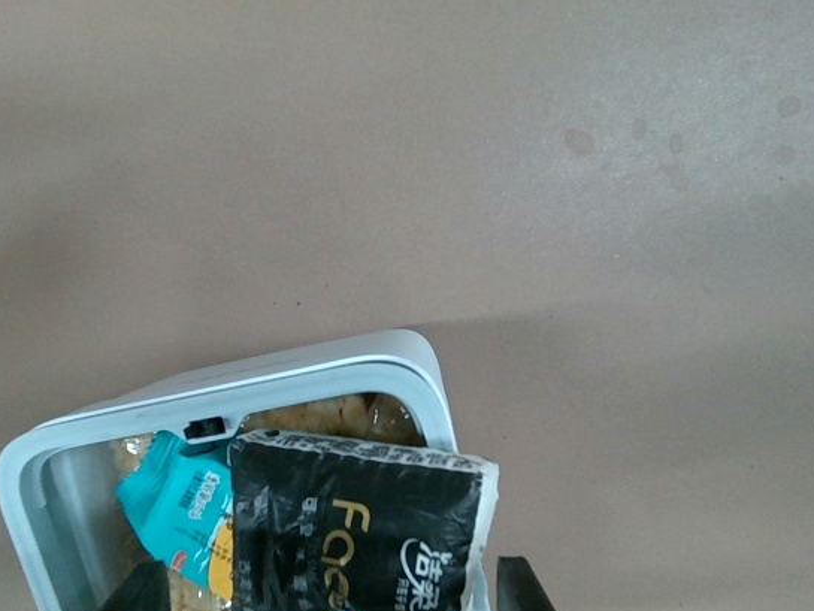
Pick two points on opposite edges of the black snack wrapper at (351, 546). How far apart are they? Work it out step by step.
True size ≈ 7.3 cm
Endpoints: (235, 525), (479, 570)
Size in pixels = sqrt((479 - 235)^2 + (570 - 525)^2) = 248 px
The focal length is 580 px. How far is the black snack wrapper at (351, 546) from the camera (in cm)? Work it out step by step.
Distance = focal length * true size / size in pixels = 580 * 7.3 / 248 = 17.1 cm
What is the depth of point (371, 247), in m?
0.278
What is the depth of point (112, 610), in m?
0.124
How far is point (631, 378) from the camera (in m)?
0.276
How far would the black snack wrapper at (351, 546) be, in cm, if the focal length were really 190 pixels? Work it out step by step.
Distance = focal length * true size / size in pixels = 190 * 7.3 / 248 = 5.6 cm
